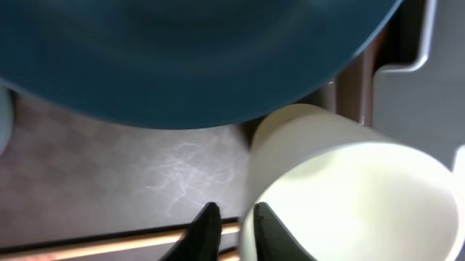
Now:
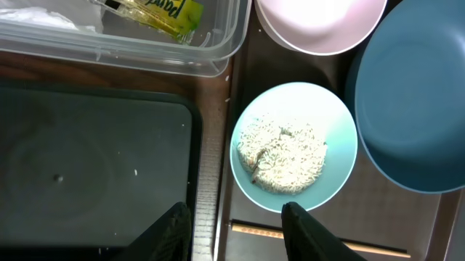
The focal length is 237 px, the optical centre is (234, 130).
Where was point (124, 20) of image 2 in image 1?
out of view
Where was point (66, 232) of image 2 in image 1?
out of view
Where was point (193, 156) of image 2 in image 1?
out of view
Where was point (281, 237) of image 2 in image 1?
[42, 256]
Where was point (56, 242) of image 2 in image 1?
out of view
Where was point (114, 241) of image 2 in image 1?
out of view
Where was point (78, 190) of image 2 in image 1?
out of view
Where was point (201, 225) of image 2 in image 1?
out of view
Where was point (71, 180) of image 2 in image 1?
out of view
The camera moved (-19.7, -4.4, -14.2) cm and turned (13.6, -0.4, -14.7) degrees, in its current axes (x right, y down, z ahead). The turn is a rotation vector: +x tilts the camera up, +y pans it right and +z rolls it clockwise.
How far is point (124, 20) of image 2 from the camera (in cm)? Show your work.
In image 1: out of view, so can't triangulate
Estimated depth ≈ 20.1 cm
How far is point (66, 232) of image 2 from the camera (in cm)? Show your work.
In image 1: out of view, so can't triangulate
Estimated depth ≈ 23.6 cm
